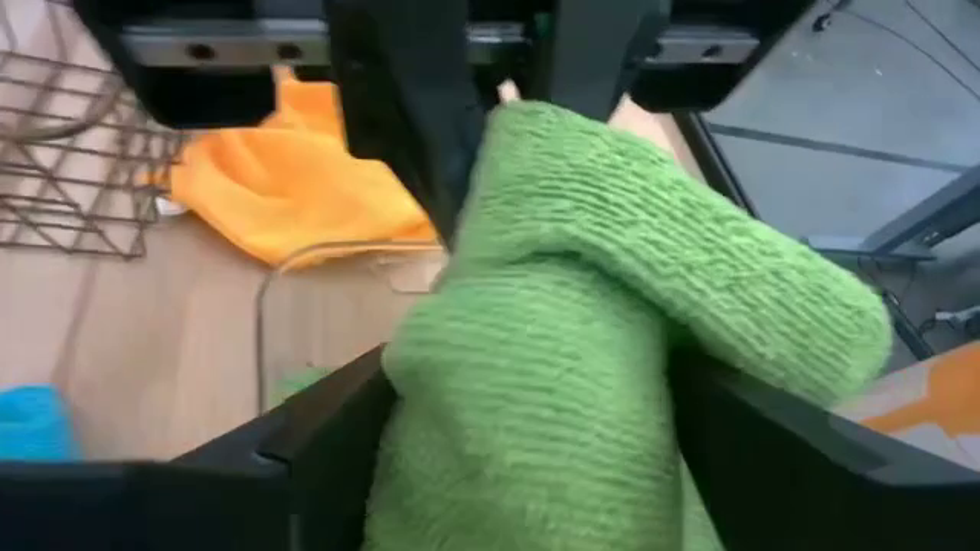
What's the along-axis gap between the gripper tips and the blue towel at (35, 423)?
around 7.4 centimeters
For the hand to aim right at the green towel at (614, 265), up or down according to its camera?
up
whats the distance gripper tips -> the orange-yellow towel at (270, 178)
around 27.8 centimeters
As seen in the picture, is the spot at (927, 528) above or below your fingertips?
below
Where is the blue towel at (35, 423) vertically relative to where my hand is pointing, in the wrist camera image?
down by 7.2 centimeters
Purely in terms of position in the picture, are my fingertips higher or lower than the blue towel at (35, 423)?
higher
